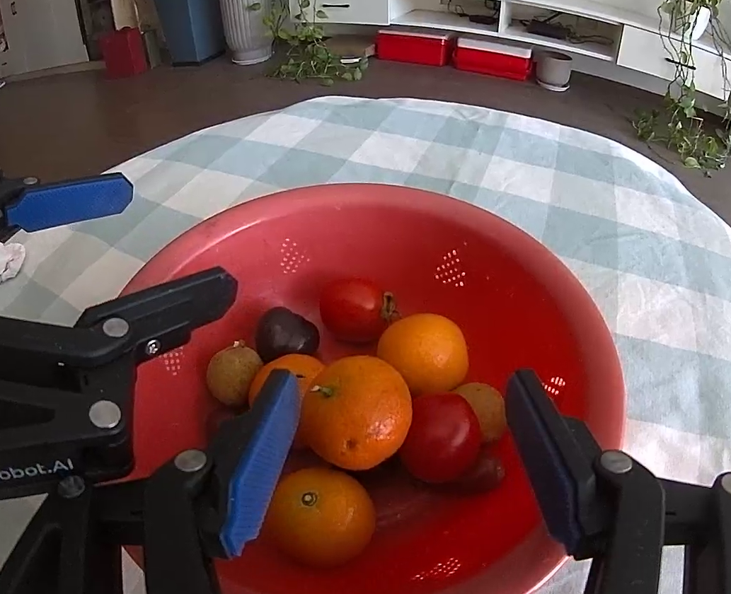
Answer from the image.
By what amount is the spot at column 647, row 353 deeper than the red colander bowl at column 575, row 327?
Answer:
4.7 cm
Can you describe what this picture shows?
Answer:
Black robot gripper fingers with blue pads reach over a red colander of oranges, tomatoes and other small fruit on a table with a checked cloth.
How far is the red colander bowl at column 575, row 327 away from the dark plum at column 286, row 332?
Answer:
12.1 cm
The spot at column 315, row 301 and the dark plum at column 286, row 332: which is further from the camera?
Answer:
the spot at column 315, row 301
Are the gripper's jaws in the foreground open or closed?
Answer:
Open
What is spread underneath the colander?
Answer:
A checked tablecloth
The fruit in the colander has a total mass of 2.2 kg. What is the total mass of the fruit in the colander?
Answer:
The fruit in the colander has a total mass of 2.2 kg.
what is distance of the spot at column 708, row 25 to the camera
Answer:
108.1 cm
